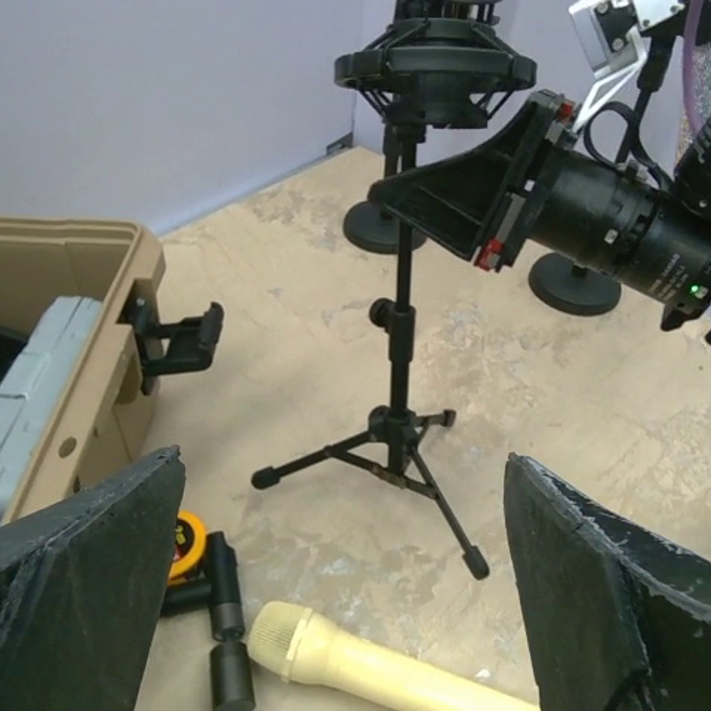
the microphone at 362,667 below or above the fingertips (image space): Below.
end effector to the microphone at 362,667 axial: 4.5 cm.
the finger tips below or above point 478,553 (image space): Above.
